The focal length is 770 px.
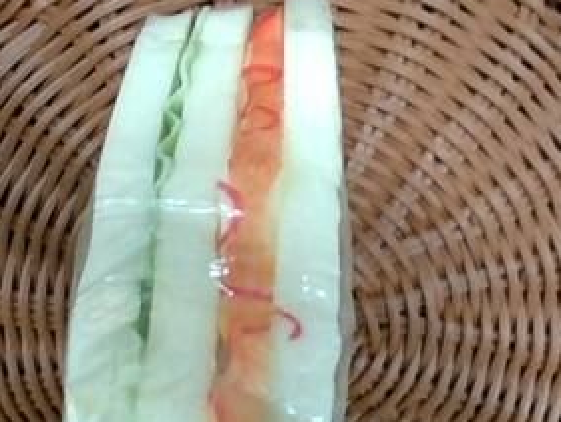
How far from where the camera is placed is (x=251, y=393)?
12.7cm

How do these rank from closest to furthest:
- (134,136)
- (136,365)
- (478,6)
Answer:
(136,365)
(134,136)
(478,6)

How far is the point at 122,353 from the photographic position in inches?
5.06

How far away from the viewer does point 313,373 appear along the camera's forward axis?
5.11 inches

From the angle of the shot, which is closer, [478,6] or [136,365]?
[136,365]

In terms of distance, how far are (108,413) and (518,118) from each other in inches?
5.40

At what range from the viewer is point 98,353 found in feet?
0.42

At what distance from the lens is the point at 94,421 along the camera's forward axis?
12.4 centimetres

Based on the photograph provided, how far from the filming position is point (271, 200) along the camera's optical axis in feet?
0.47

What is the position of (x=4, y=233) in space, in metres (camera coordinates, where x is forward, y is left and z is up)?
(0.215, 0.078, -0.007)

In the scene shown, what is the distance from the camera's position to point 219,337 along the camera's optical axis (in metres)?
0.13

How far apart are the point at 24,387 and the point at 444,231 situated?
0.13 m

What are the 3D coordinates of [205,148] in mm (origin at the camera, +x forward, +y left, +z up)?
(147, 14, 12)

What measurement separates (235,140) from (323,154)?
17 millimetres

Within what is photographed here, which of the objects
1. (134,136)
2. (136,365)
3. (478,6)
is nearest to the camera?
(136,365)

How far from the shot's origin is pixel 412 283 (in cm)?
21.8

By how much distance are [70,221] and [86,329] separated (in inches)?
3.57

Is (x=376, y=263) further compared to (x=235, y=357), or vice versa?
(x=376, y=263)

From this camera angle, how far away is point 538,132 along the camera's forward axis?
209 millimetres

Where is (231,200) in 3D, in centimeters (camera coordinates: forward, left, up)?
(14.1, 0.9, 0.2)

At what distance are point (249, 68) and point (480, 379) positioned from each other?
117mm

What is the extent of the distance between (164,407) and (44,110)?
115mm

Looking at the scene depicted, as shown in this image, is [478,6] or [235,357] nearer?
[235,357]
